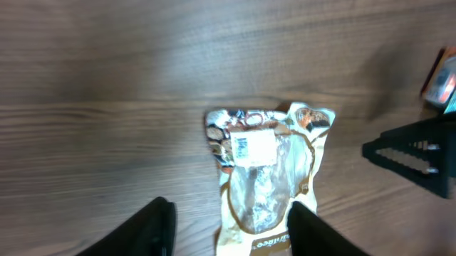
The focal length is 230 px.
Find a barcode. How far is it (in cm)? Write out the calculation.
Location: (241, 141)
Edges: (240, 137), (242, 159)
Span in the image = √((242 - 240)² + (159 - 137)²) = 22 px
Real span ≈ 2.4 cm
Distance from the camera = focal length × real span / span in the image = 230 × 2.4 / 22 = 25.1 cm
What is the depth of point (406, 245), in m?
0.42
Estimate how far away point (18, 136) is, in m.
0.23
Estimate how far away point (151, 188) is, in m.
0.28
